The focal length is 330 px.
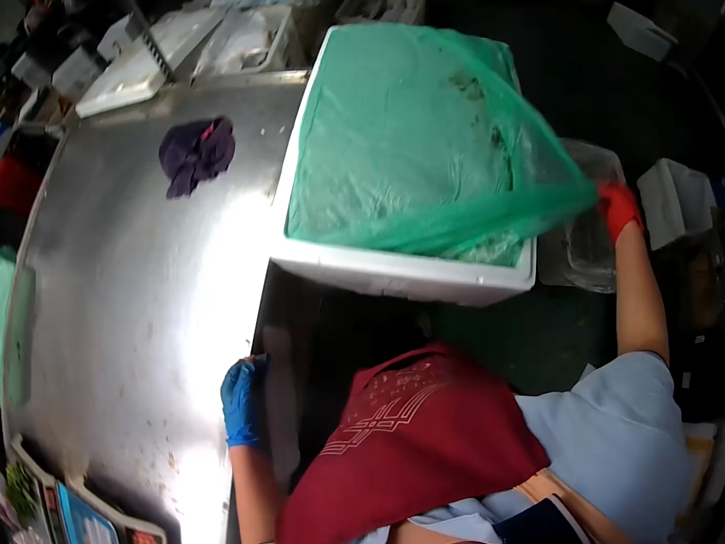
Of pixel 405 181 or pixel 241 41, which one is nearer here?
pixel 405 181

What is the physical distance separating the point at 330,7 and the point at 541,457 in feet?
6.012

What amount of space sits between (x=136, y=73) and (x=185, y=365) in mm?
879

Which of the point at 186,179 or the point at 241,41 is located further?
the point at 241,41

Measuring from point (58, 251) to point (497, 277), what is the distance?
43.94 inches

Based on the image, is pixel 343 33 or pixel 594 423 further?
pixel 343 33

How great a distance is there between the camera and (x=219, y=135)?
2.151 feet

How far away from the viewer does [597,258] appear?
136.6 centimetres

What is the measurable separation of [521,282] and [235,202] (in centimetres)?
56.0

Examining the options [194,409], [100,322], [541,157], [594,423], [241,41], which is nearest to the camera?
[594,423]

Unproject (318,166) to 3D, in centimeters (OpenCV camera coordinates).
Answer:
(-7.1, -17.4, 51.1)

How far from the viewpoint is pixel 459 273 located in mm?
489

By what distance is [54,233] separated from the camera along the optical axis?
0.646 meters

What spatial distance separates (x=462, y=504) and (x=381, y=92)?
609 mm

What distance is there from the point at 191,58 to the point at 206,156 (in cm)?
59.3

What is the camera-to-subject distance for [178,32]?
30.09 inches

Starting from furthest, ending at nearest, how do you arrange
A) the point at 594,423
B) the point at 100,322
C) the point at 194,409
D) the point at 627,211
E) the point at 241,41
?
the point at 241,41, the point at 100,322, the point at 194,409, the point at 627,211, the point at 594,423

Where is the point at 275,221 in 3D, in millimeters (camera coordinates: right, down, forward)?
(-168, -97, 603)

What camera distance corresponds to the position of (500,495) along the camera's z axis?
16.2 cm

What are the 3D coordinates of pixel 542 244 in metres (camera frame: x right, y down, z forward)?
(0.795, -0.111, 1.265)

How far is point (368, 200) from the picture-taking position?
0.499 meters

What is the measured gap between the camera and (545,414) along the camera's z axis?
0.213 m

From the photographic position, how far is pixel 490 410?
0.239 meters
